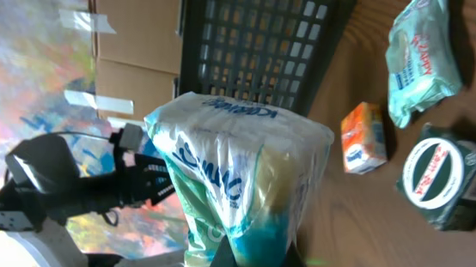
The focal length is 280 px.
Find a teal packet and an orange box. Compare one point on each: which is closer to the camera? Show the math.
Teal packet: at (424, 75), depth ≈ 23.6 cm
Orange box: at (363, 141), depth ≈ 31.1 cm
Comparison: 23.6 < 31.1
Answer: teal packet
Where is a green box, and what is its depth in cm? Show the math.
Location: (453, 175)
Opposite edges: (428, 221), (468, 142)
Size in pixels = √((468 - 428)² + (221 - 142)²) = 89 px
Actual size ≈ 6.4 cm
Depth = focal length · actual size / size in pixels = 280 · 6.4 / 89 = 20.1 cm
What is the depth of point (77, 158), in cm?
106.7
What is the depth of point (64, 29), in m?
0.840
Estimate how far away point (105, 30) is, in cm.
84.0
